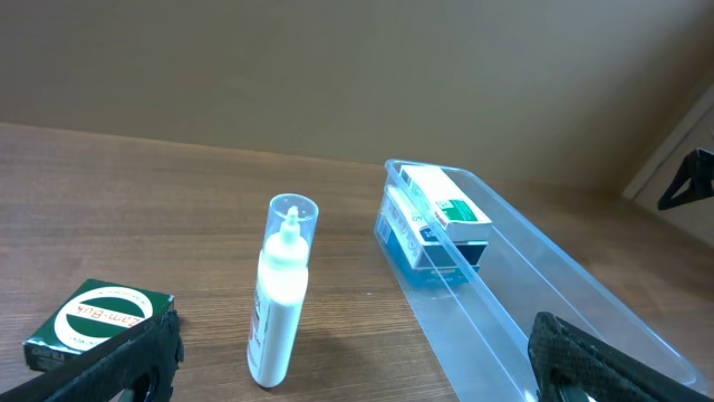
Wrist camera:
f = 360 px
Which way sideways should the green box at (107, 306) move so that it sits halfway across the photo horizontally? right
Are the jaws located left of the bottle at (281, 284) in this frame? no
If the goal is clearance from the container at (474, 314), is the correct sideways move for the gripper right or left? left
